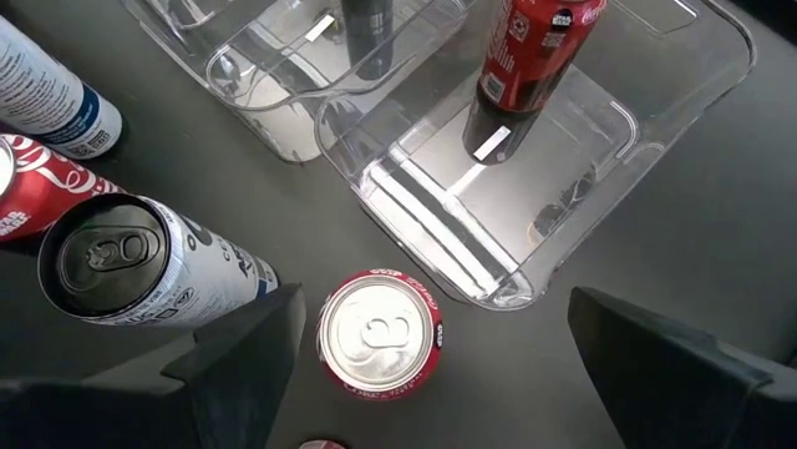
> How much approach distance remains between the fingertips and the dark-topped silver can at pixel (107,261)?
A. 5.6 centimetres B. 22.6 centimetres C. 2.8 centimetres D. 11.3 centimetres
A.
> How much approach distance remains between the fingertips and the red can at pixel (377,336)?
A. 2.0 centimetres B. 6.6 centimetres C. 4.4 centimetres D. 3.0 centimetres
B.
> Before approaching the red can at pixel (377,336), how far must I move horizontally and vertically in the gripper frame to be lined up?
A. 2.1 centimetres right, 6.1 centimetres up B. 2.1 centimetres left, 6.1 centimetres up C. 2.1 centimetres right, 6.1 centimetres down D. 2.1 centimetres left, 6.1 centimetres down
D.
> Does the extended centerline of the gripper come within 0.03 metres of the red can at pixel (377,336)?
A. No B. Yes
A.
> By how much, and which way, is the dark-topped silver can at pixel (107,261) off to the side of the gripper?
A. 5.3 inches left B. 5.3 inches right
A.
